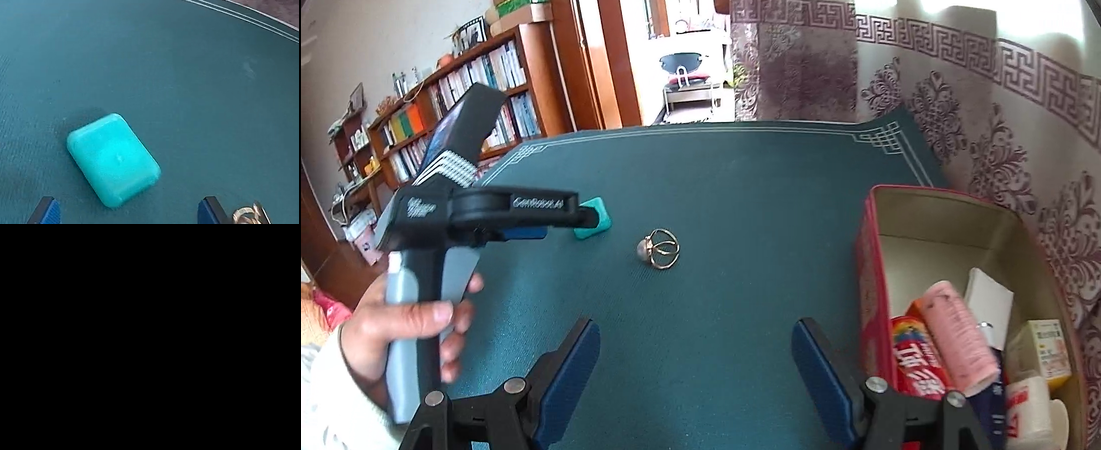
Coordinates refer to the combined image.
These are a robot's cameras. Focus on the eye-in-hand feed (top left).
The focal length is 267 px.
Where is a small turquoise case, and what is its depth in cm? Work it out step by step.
Location: (113, 159)
Opposite edges: (91, 122), (136, 194)
Size in the image = √((136 − 91)² + (194 − 122)²) = 85 px
Real size ≈ 5.0 cm
Depth = focal length × real size / size in the image = 267 × 5.0 / 85 = 15.7 cm
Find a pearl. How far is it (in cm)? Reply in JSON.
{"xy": [255, 221], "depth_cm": 14.6}
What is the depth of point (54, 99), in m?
0.181
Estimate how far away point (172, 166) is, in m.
0.175
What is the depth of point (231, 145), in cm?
19.7
